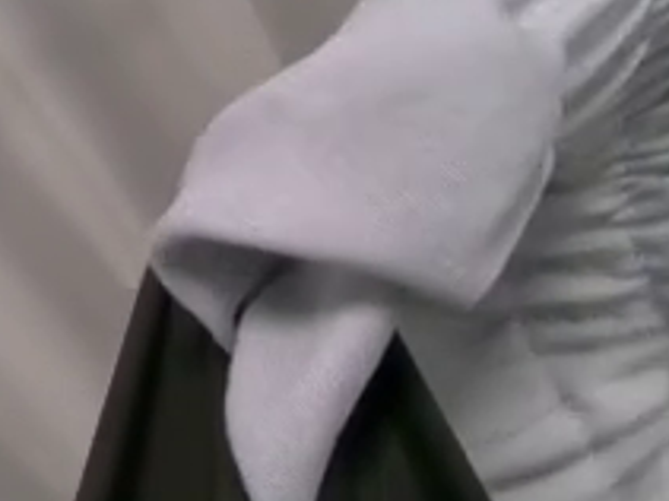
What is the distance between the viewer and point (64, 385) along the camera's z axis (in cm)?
125.8

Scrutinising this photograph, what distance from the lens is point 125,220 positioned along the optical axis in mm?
1173

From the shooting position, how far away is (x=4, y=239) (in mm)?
1126

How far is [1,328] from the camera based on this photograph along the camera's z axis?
1.178 meters

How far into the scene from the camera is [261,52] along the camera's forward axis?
114.4 cm

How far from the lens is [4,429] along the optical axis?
124.8 cm

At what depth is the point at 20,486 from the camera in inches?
50.97
